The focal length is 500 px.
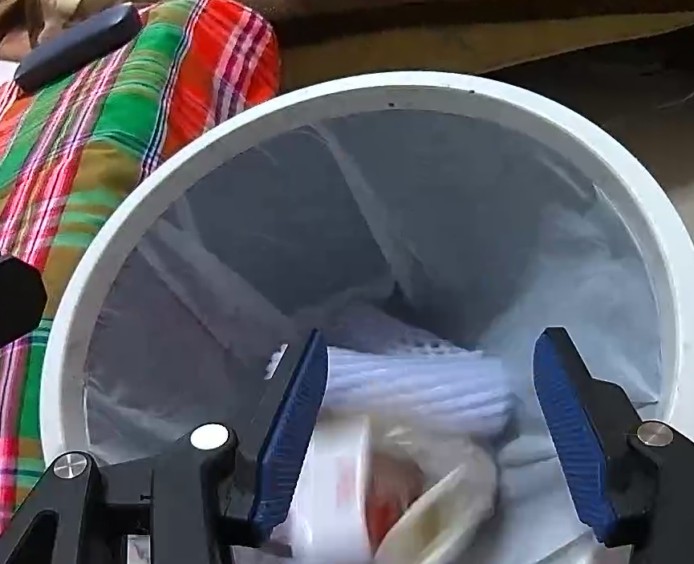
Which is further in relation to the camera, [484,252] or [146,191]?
[484,252]

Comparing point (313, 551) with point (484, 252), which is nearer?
point (313, 551)

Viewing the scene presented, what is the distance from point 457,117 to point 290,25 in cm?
44.6

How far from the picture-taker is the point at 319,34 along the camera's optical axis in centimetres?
57.1

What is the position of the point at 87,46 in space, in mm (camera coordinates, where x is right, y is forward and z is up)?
(-238, 357, 194)

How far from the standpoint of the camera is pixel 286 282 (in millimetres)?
287

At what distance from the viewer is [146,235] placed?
0.218m

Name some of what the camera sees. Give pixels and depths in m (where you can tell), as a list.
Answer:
- white cup (334,497)
- white bin (390,104): 0.217 m

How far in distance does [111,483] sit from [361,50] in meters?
0.621

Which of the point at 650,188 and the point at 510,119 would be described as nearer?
the point at 650,188

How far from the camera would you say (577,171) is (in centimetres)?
17.0

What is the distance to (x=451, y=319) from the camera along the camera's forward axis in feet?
0.940

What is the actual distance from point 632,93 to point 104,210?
0.987 meters

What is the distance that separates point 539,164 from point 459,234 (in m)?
0.067

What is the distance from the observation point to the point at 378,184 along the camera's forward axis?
0.248 meters

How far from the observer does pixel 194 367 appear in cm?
23.9

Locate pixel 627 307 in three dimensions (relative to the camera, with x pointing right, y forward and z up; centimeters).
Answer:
(9.4, 14.9, -1.1)

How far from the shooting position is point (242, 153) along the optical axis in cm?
23.1
